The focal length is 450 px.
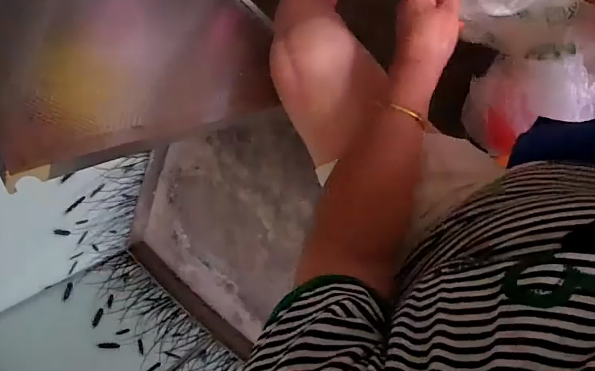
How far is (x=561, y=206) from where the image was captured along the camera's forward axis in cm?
32.3

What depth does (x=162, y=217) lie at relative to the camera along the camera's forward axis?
123.9 centimetres

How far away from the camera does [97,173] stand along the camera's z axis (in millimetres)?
893

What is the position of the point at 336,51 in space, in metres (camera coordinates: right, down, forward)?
(0.041, -0.146, 0.478)

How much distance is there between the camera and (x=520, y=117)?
644 mm

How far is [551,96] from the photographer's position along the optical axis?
61.3 centimetres

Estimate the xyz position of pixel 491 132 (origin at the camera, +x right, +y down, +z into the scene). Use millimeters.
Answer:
(311, -83, 671)

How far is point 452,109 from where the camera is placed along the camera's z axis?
0.749 meters

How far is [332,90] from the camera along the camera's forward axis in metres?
0.469

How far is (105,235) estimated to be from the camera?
42.00 inches

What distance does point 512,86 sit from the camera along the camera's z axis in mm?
644

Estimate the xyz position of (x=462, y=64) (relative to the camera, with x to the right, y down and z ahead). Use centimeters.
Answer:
(27.4, -20.4, 69.8)
